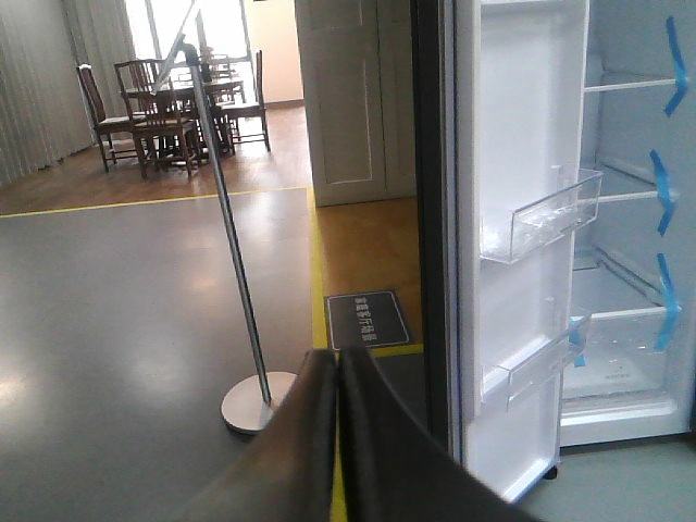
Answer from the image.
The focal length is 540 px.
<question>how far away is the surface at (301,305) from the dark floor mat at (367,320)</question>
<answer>0.31 m.</answer>
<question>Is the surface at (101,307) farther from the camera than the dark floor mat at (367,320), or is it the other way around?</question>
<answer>The surface at (101,307).</answer>
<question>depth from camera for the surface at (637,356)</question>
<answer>1.27 m.</answer>
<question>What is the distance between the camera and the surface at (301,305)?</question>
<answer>2.21 m.</answer>
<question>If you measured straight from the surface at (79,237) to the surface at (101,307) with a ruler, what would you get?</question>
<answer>1.18 m.</answer>
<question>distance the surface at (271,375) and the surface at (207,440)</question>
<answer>0.29 m.</answer>
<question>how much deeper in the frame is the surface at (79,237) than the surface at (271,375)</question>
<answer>1.65 m.</answer>
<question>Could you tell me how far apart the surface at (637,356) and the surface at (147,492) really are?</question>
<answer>1.24 m.</answer>
